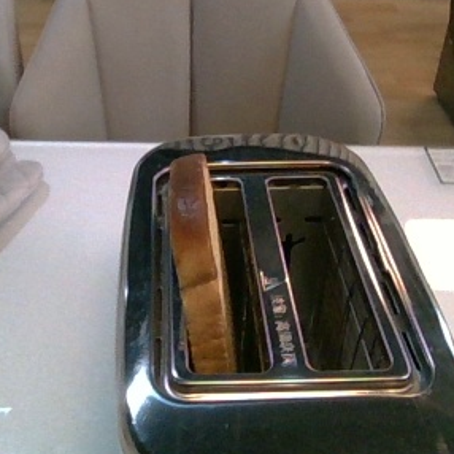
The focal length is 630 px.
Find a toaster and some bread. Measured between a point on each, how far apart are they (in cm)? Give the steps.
Toaster: pixel (292, 399), depth: about 25.5 cm
Bread: pixel (202, 259), depth: about 28.2 cm
Gap in the image plane: about 6.3 cm
Depth gap = 28.2 - 25.5 = 2.7 cm
Distance = sqrt(gap in the image plane^2 + depth gap^2) = sqrt(6.3^2 + 2.7^2) = 6.9 cm
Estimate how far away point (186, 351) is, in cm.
27.9
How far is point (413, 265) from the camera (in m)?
0.320
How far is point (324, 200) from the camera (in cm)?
38.4
